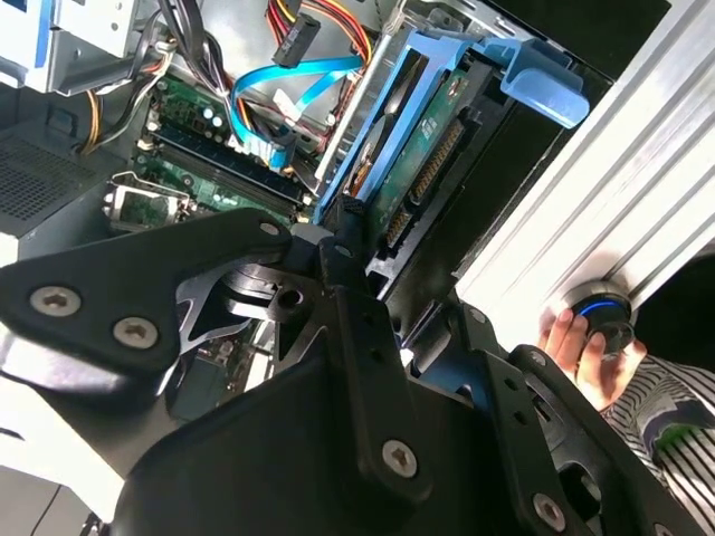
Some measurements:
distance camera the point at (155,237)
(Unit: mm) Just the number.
88
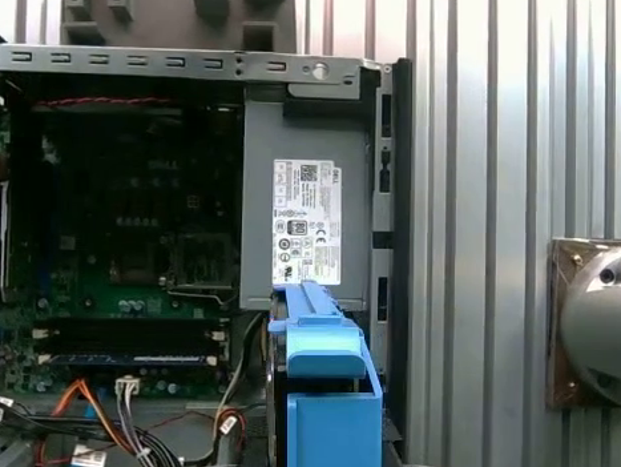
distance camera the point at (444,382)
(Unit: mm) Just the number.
504
